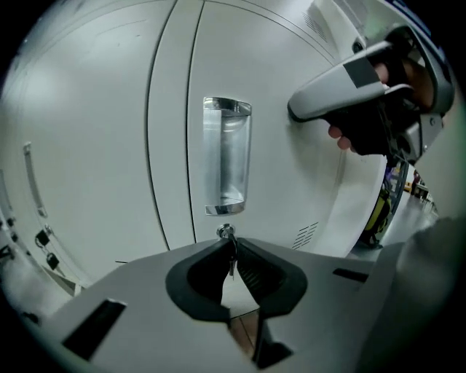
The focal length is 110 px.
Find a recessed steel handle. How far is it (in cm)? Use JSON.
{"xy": [226, 156], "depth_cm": 10.2}
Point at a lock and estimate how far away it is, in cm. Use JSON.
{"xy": [226, 232], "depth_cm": 13.5}
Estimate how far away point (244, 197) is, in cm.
12.2
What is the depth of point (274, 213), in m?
0.146
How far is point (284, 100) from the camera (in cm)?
10.0
